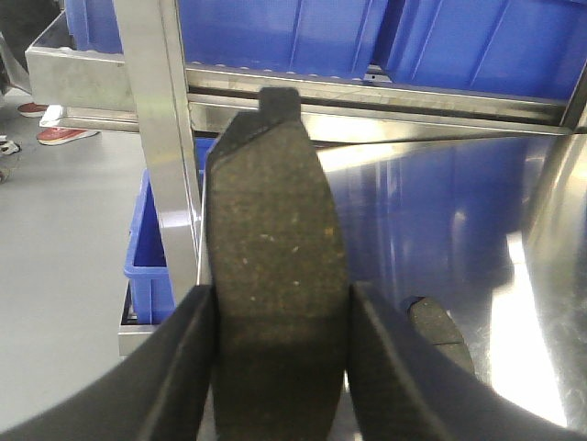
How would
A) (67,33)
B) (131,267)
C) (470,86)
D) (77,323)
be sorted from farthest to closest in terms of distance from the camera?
(77,323) > (131,267) > (470,86) > (67,33)

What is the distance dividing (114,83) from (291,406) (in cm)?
55.0

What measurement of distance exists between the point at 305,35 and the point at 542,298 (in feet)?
1.54

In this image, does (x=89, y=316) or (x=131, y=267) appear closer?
(x=131, y=267)

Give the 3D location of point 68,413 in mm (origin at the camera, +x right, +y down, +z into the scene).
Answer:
(-30, 30, 64)

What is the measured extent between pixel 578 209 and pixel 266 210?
530mm

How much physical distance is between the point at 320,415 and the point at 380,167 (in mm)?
490

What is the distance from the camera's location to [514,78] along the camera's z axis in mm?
711

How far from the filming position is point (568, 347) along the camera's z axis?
0.36 m

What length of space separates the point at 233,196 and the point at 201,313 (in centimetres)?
2.7

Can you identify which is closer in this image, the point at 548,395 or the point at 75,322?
the point at 548,395

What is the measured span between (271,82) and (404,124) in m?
0.19

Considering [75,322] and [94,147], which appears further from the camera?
[94,147]

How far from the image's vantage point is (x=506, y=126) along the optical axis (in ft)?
2.20

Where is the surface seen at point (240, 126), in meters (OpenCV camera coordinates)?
(-0.010, -0.018, 0.110)

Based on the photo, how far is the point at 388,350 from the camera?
83 mm

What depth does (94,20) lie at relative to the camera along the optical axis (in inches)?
23.65

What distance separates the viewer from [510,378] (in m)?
0.34

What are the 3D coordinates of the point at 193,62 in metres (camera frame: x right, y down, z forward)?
(-0.131, -0.208, 0.677)

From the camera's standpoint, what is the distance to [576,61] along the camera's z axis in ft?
2.29

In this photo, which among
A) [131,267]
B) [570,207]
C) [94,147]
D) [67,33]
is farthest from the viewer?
[94,147]

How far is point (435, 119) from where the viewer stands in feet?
2.13

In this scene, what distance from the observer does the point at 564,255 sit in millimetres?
448
